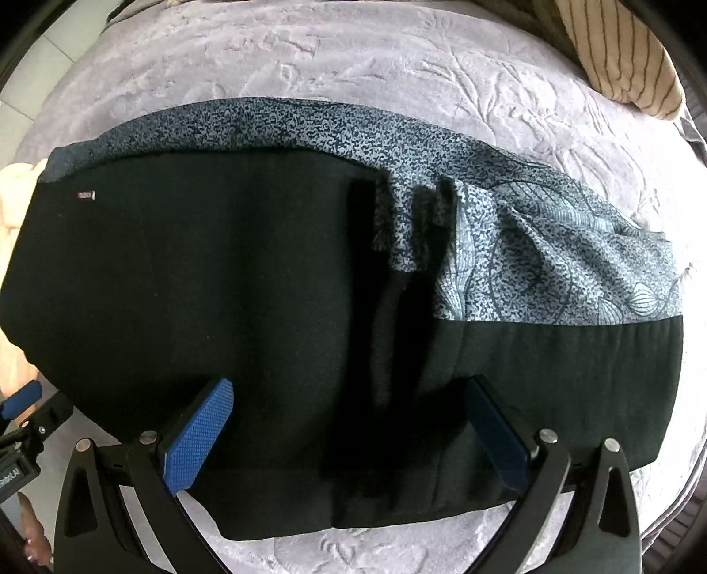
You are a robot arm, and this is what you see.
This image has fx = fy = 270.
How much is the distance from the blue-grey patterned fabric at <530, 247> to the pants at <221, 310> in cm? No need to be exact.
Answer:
13
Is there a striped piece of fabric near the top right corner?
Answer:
Yes, there is.
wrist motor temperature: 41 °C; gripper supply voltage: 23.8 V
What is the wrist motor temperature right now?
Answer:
41 °C
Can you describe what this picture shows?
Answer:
A gripper with blue pads is reaching over a partly folded black cloth with a patterned blue-grey edge, spread on a pale grey cover.
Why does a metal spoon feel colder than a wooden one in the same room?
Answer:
Metal conducts heat away from your hand faster than wood does.
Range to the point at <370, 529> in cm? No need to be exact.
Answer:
11
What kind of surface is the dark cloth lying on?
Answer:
It is lying on a soft, pale grey cover with a raised pattern.
